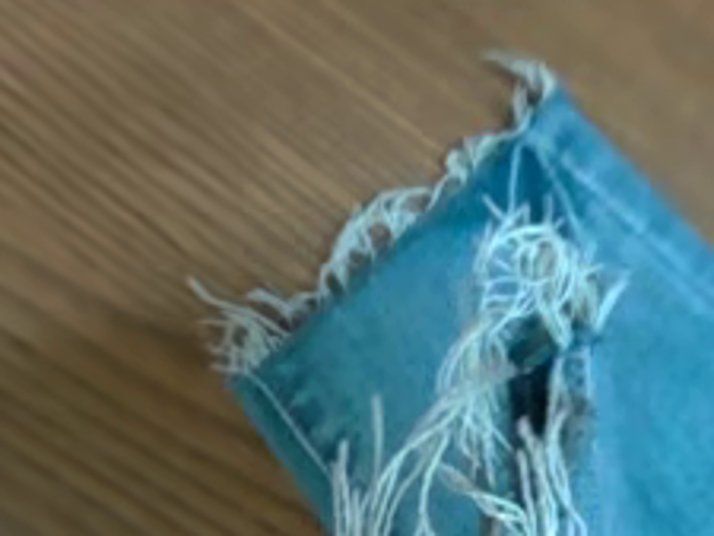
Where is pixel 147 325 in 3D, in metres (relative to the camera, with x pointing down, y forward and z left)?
(0.016, 0.277, 0.054)

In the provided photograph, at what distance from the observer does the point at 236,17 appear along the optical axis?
296 millimetres

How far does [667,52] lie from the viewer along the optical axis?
31.5cm

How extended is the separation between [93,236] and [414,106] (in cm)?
9.5

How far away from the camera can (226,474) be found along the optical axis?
0.273m

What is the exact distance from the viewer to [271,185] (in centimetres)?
28.9

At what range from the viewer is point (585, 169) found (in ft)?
0.993

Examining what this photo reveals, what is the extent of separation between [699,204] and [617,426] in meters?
0.073

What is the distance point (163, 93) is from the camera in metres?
0.289

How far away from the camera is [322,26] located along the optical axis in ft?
0.981

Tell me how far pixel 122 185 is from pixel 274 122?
44 mm

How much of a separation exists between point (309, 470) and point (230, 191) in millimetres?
78

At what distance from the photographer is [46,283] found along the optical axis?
10.83 inches

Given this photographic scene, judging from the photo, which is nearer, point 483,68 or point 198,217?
point 198,217

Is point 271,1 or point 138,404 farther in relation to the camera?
point 271,1

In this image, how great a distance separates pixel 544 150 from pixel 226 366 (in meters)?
0.110

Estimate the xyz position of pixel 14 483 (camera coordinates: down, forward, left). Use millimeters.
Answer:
(55, 265, 86)

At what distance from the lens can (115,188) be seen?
282 millimetres

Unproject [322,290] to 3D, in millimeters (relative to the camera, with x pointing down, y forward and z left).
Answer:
(7, 286, 9)

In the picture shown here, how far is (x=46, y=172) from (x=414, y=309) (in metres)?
0.103
